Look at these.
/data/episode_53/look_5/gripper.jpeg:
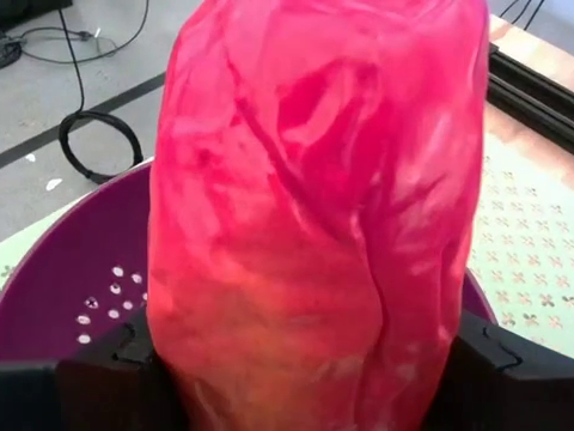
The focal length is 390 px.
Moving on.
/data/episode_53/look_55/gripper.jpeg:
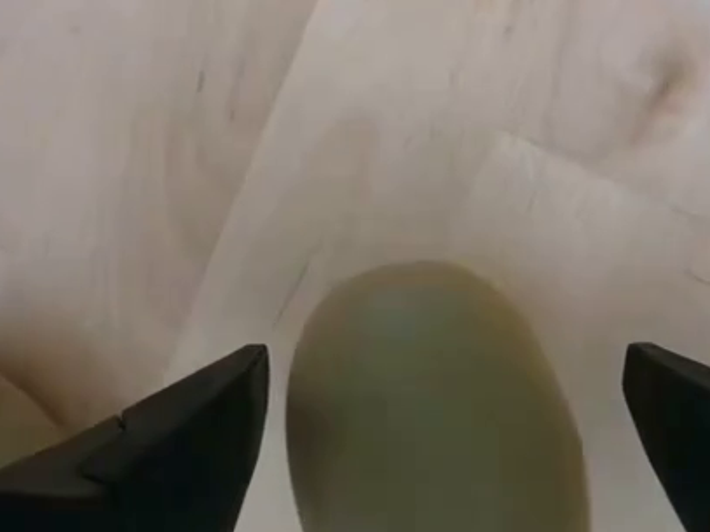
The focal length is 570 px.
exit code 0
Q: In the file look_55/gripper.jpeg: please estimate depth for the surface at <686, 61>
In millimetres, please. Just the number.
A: 112
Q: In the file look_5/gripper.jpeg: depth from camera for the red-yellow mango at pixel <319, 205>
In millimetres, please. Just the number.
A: 57
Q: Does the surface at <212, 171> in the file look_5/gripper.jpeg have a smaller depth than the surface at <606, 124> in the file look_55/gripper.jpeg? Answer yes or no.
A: Yes.
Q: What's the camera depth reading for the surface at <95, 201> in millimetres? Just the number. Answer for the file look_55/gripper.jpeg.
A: 146
